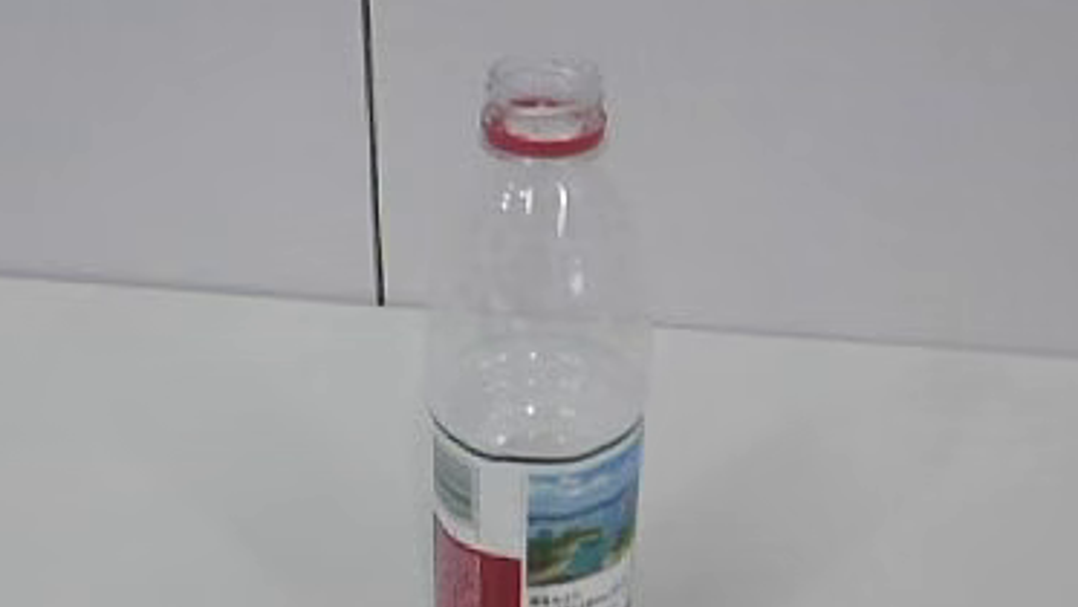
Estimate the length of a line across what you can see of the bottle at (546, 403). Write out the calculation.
True size ≈ 5.9 cm
Edge pixels: (429, 403), (643, 403)
Size in pixels = 643 - 429 = 214 px
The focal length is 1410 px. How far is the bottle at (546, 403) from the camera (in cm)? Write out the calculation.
Distance from the camera = focal length * true size / size in pixels = 1410 * 5.9 / 214 = 38.9 cm
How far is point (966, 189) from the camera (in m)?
0.62
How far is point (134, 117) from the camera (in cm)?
64.1
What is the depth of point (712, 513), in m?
0.56
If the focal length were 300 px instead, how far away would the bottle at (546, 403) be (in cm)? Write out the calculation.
Distance from the camera = focal length * true size / size in pixels = 300 * 5.9 / 214 = 8.3 cm
